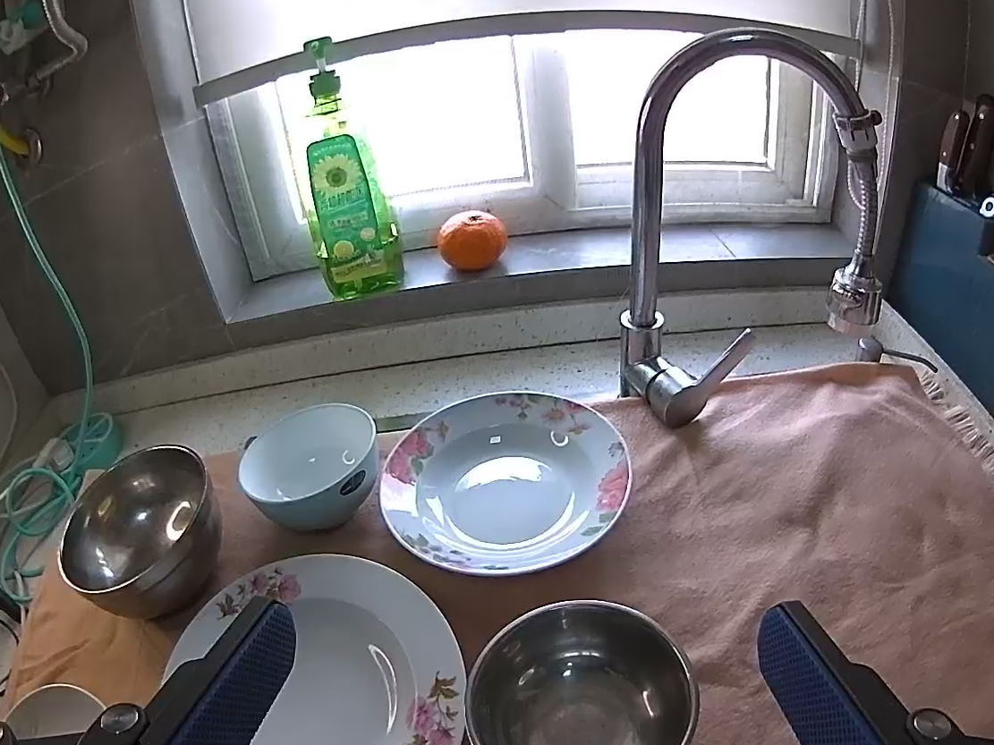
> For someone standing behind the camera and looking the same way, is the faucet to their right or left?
Right.
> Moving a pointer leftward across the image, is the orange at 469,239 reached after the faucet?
Yes.
